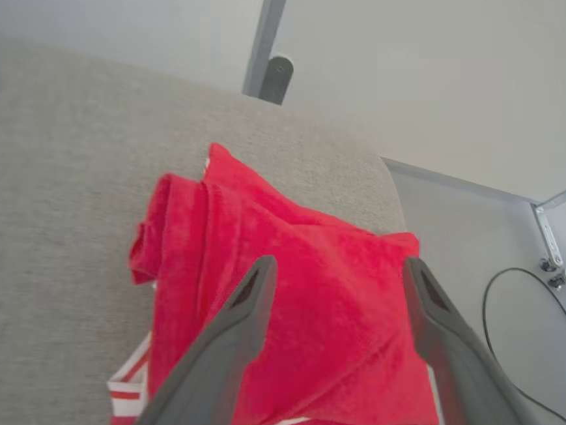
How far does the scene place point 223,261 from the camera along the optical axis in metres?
0.187

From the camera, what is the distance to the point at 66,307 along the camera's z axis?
206 mm

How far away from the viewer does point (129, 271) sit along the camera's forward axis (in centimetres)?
22.5

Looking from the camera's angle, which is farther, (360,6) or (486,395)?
(360,6)

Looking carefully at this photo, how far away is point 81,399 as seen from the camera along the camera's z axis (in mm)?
189

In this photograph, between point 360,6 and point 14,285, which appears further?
point 360,6

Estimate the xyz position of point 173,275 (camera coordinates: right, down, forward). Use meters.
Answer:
(-0.056, 0.033, 0.178)

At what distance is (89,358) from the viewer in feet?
0.652

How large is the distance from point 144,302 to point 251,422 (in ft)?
0.324

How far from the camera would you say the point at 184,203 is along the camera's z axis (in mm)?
190

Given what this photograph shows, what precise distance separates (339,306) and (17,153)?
0.781 feet

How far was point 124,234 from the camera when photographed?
23.4cm

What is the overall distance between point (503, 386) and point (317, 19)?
55.8 cm

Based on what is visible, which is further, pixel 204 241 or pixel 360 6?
pixel 360 6

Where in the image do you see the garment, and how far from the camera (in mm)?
(284,229), 216 mm

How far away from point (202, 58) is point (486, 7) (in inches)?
17.45

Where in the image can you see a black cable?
(484, 323)

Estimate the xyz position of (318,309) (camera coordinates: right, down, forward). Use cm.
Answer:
(2.3, 6.2, 20.4)

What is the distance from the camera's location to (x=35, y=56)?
0.287m
